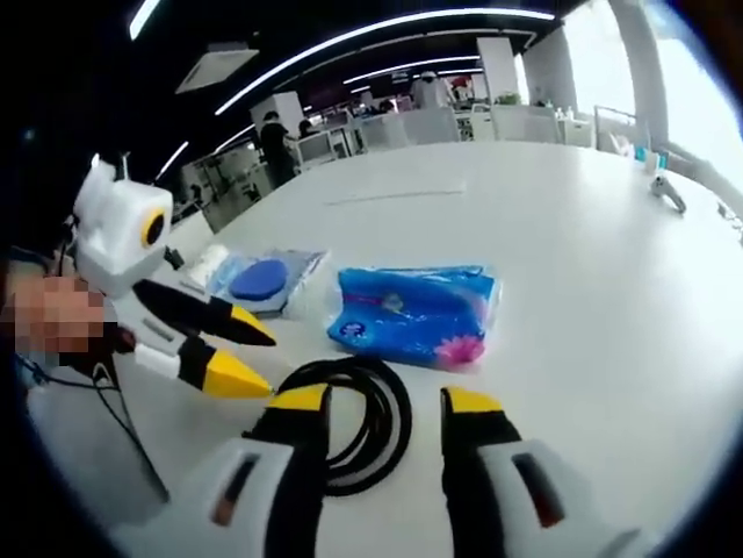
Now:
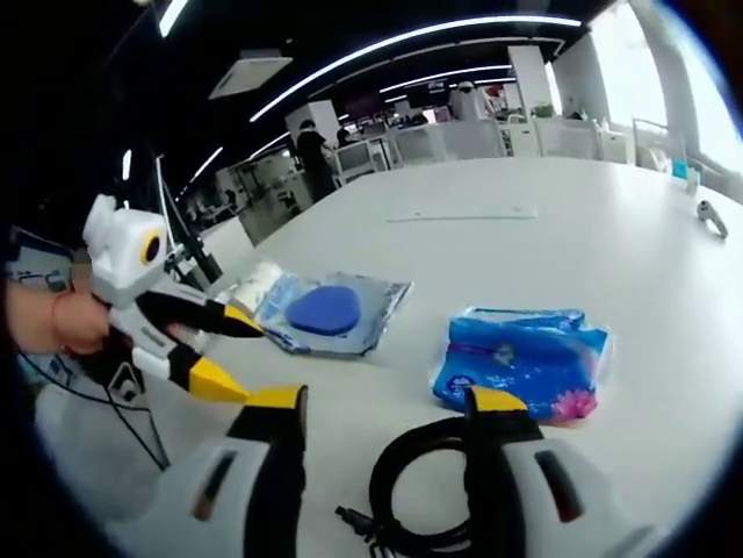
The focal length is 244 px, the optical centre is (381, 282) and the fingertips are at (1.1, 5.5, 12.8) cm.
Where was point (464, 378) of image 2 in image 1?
[356, 324]
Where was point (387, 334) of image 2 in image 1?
[298, 292]
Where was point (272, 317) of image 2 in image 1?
[218, 291]
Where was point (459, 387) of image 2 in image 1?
[349, 331]
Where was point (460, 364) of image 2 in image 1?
[354, 313]
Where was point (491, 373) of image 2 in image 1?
[382, 319]
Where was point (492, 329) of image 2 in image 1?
[377, 277]
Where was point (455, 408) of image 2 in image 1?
[345, 348]
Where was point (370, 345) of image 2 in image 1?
[285, 302]
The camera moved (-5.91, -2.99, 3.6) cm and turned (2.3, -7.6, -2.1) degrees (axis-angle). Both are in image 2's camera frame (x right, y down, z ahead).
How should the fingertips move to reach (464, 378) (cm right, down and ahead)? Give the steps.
Same point in image 1: (356, 324)
Lens distortion: too large to triangulate
Estimated depth ~ 17.1 cm
Right of the camera ~ 6.5 cm
Down from the camera ~ 7.4 cm
Offset = (right, down, depth) - fingertips = (6.5, 7.4, 17.1) - (1.1, 5.5, 12.8) = (5.4, 1.9, 4.3) cm
Between the fingers? no
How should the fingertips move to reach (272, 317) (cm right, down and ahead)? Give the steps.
Same point in image 1: (218, 291)
Lens distortion: too large to triangulate
Estimated depth ~ 31.7 cm
Right of the camera ~ -15.4 cm
Down from the camera ~ 5.0 cm
Offset = (right, down, depth) - fingertips = (-15.4, 5.0, 31.7) - (1.1, 5.5, 12.8) = (-16.5, -0.5, 18.9) cm
Between the fingers? no
